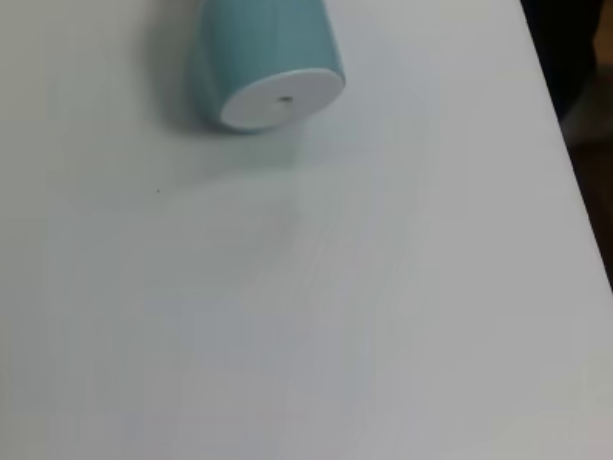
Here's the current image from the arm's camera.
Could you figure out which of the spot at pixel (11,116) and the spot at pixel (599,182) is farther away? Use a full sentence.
In terms of distance to the camera, between the spot at pixel (11,116) and the spot at pixel (599,182) the larger belongs to the spot at pixel (599,182).
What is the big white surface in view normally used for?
It looks like a tabletop, normally used for putting things on.
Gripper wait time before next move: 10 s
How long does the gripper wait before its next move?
It waits 10 s before the next move.
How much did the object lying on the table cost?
Can't tell from the photo
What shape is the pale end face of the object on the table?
Round
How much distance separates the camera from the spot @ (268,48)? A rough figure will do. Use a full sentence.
From the lens, the spot @ (268,48) is about 40 centimeters away.
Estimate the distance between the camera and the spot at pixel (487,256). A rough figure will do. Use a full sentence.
The spot at pixel (487,256) has a depth from the camera of 48 centimeters.
